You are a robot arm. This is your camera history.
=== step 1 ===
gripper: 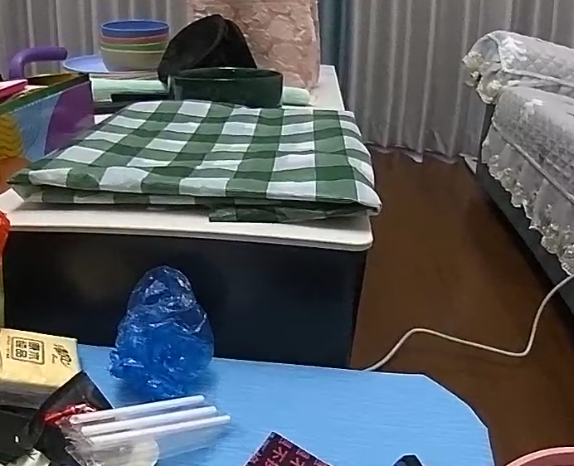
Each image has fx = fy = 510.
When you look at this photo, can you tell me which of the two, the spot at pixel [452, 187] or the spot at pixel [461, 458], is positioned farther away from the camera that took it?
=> The spot at pixel [452, 187] is deeper.
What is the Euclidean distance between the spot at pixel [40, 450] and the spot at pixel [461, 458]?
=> 25.2 cm or so.
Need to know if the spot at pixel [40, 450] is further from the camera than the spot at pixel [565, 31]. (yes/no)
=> no
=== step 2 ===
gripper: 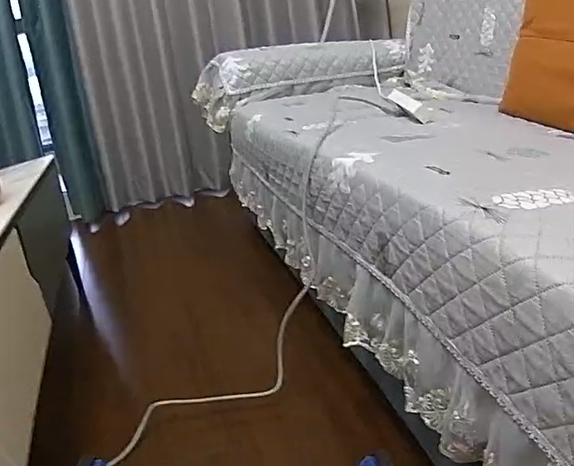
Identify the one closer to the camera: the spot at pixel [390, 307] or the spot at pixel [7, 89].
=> The nearer one is the spot at pixel [390, 307].
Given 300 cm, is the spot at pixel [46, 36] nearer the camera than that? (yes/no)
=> yes
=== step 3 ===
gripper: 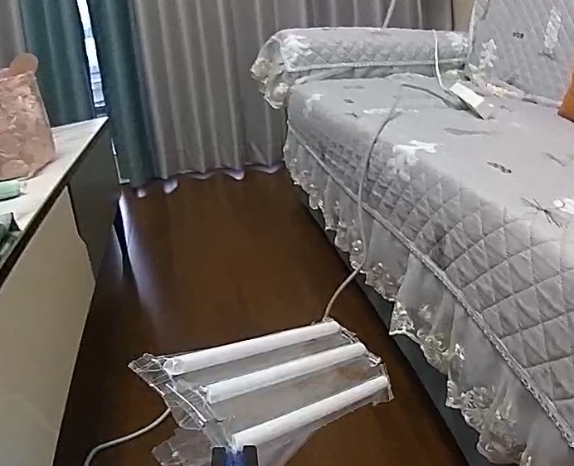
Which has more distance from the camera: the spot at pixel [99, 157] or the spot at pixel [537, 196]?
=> The spot at pixel [99, 157] is further.
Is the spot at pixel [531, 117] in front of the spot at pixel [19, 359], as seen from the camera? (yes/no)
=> no
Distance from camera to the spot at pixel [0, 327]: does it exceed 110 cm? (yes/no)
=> no
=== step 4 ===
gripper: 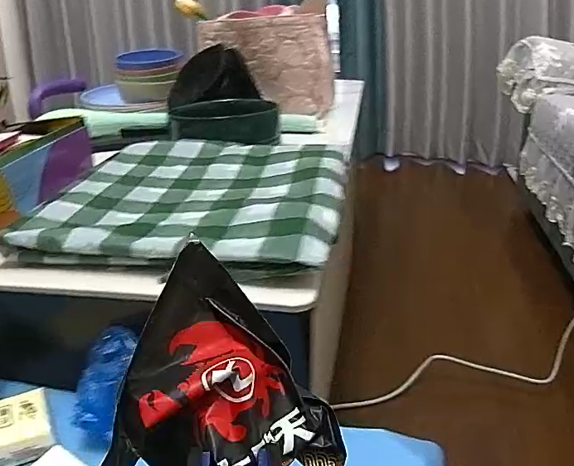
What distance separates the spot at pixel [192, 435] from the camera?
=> Estimated at 11.2 cm.
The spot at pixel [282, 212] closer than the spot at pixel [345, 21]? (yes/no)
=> yes
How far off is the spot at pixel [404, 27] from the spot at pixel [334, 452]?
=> Best guess: 202.8 cm.
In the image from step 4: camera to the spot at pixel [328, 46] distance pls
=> That's 83.4 cm.
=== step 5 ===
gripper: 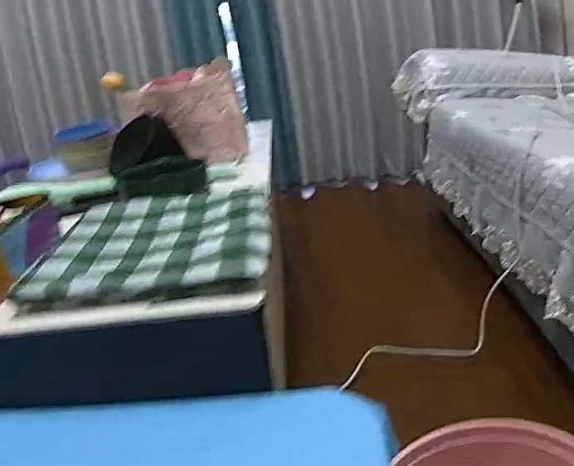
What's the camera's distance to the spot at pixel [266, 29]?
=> 203.9 cm.
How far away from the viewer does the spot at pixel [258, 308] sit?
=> I'd say 43.1 cm.
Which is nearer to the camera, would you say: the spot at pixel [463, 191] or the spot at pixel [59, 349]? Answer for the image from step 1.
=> Should be the spot at pixel [59, 349].
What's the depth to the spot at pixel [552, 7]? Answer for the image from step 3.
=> About 118.8 cm from the camera.
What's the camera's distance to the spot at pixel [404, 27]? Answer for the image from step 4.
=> Roughly 188.5 cm.
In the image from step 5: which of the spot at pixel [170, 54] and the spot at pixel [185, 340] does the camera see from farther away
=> My answer is the spot at pixel [170, 54].
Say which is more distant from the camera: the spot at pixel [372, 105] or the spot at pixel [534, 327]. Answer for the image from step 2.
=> The spot at pixel [372, 105].
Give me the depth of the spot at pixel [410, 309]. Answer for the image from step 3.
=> Approximately 73.0 cm.
